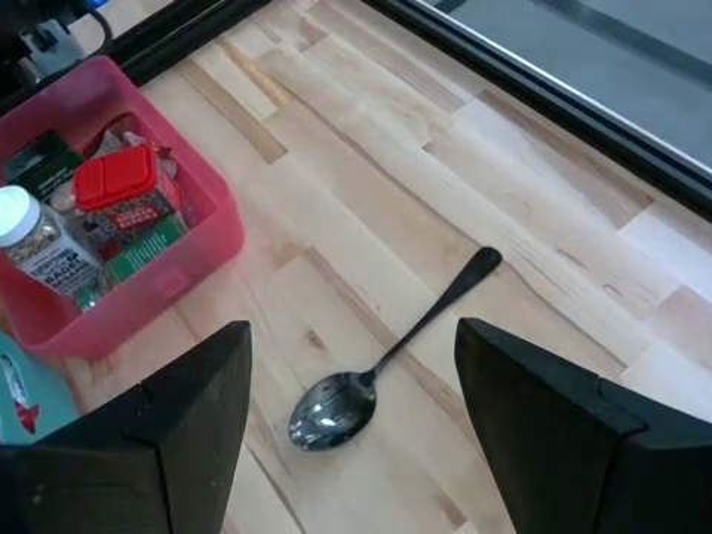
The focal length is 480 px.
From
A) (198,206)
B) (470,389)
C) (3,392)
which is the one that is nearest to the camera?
(470,389)

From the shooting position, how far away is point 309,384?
353mm

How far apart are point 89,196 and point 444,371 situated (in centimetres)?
29.2

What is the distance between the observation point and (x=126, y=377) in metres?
0.372

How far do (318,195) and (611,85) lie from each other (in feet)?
4.917

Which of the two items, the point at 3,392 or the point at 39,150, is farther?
the point at 39,150

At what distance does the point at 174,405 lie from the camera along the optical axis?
0.219 ft

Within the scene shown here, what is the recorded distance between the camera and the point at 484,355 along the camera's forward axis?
0.105m

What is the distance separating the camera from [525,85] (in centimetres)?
44.0

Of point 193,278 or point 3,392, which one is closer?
point 3,392

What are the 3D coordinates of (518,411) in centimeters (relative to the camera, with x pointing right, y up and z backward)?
(2.9, -2.6, -9.0)

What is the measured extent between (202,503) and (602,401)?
0.063 metres

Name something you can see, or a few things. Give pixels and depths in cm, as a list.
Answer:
- metal spoon (338, 408): 32.7 cm

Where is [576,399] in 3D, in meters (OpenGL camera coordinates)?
(0.032, -0.020, -0.074)

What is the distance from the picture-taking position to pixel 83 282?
0.384m

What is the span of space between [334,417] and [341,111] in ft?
0.953

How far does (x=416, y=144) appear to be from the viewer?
17.34 inches

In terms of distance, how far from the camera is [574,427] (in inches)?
2.90
